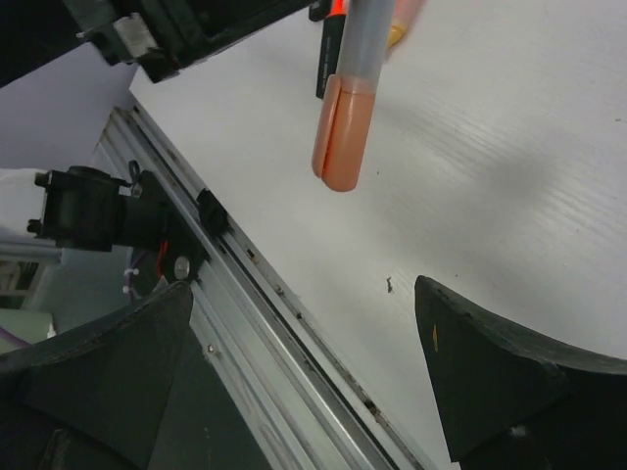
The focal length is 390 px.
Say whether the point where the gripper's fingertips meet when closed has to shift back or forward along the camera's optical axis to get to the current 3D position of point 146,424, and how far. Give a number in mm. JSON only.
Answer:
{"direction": "back", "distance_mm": 40}

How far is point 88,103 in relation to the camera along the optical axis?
631mm

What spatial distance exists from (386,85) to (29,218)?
1.156ft

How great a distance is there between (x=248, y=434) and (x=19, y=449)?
343mm

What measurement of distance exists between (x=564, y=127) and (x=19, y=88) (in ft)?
2.267

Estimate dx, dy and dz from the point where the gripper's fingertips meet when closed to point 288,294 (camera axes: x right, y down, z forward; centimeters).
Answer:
(-2.0, 3.4, 21.8)

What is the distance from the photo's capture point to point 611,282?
216 mm

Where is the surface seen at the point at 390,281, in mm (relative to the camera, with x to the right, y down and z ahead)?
(59, 34, 302)

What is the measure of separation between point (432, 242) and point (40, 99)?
628 millimetres

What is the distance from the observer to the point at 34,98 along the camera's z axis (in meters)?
0.581

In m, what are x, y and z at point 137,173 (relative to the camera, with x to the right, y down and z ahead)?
(-0.265, -0.096, 0.574)

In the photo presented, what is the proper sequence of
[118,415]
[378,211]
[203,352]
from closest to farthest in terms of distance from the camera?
[118,415] → [378,211] → [203,352]

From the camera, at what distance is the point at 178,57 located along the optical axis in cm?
11.2

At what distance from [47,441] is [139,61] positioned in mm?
94

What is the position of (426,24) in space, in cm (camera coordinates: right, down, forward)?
(9.1, -17.4, 31.3)

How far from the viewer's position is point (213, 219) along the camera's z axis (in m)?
0.454

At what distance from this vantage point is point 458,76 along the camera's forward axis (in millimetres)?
290

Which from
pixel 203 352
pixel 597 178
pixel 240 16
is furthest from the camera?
pixel 203 352

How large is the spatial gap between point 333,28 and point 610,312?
31.3 cm

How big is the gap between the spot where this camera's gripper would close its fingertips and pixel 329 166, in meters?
0.052

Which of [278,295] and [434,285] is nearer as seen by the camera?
[434,285]

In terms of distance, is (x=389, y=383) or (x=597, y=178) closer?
(x=597, y=178)

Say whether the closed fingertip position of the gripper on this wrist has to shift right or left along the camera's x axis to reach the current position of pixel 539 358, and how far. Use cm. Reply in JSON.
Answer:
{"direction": "right", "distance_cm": 4.8}

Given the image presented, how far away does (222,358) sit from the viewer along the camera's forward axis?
40.9cm

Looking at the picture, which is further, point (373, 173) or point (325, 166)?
point (373, 173)

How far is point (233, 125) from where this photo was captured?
456 millimetres

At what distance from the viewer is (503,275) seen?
0.827 feet
